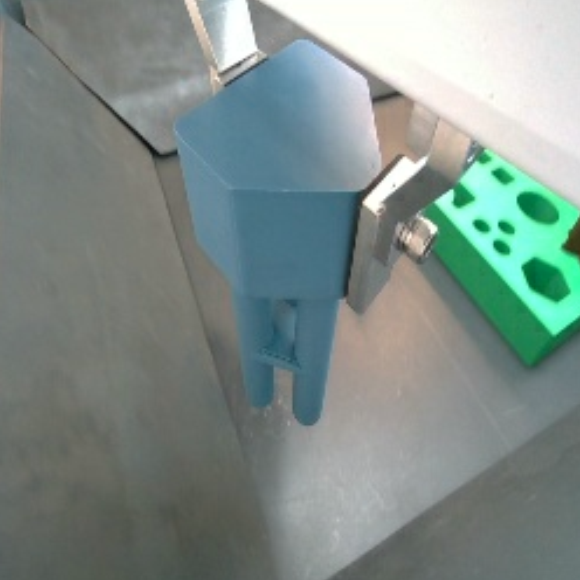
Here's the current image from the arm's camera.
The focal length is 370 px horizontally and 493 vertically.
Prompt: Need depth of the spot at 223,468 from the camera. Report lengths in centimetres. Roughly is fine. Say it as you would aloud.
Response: Thirty-one centimetres.

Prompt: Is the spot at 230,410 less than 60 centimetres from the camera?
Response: Yes.

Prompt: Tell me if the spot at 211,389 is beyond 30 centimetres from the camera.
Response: Yes.

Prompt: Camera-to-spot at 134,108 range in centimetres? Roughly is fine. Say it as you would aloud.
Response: Fifty-six centimetres.

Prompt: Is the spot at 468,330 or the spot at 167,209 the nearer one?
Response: The spot at 468,330.

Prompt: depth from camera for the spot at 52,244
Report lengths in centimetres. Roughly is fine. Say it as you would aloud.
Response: Thirty-one centimetres.

